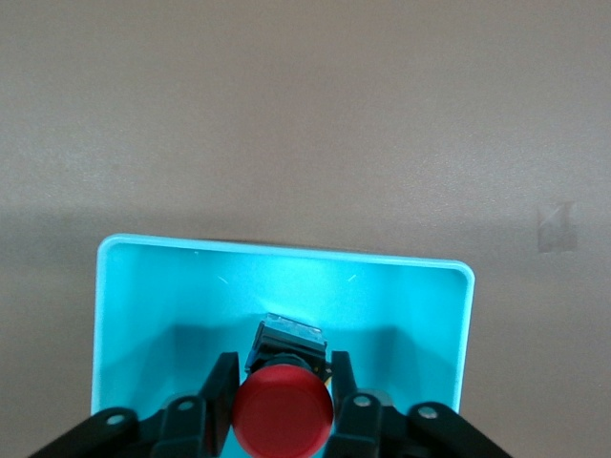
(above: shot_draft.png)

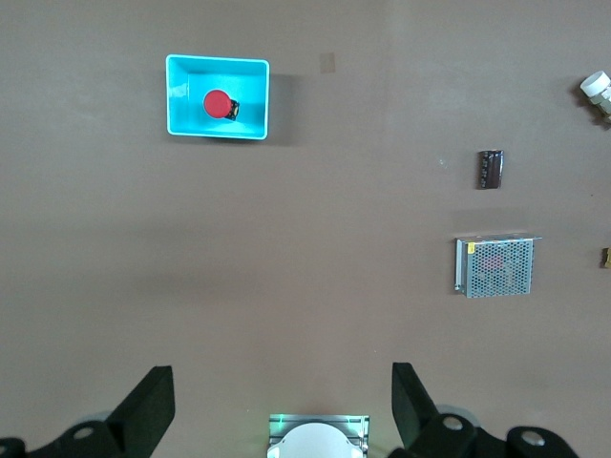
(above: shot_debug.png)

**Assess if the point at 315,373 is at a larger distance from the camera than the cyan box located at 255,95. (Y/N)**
Y

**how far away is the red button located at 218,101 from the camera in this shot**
It's roughly 51.2 cm from the lens.

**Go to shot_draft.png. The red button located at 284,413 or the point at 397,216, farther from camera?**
I'd go with the point at 397,216.

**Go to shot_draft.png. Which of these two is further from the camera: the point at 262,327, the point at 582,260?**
Probably the point at 582,260.

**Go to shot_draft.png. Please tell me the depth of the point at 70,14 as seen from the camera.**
19.3 cm from the camera.

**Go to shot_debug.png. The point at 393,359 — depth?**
It's about 69.1 cm away.

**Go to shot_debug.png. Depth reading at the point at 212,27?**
Approximately 56.3 cm.

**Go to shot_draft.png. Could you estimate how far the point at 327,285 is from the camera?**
The point at 327,285 sits about 20.7 cm away.

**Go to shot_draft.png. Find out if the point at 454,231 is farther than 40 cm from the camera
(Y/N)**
N

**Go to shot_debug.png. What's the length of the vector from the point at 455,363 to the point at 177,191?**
About 59.4 cm, straight-line.

